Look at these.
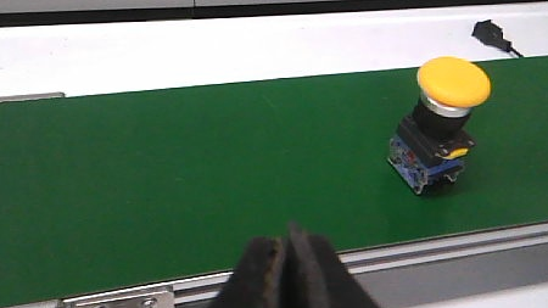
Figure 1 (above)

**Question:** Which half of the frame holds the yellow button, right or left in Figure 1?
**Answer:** right

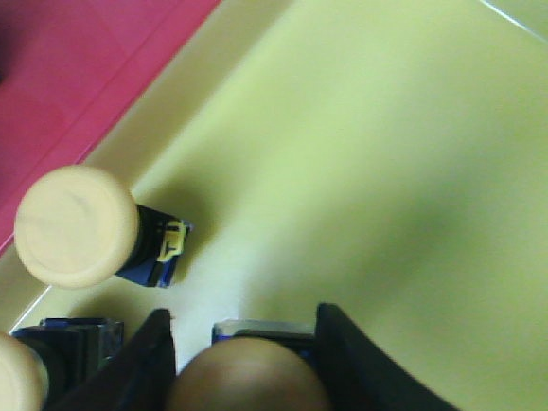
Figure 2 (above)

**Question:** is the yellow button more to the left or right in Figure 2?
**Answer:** left

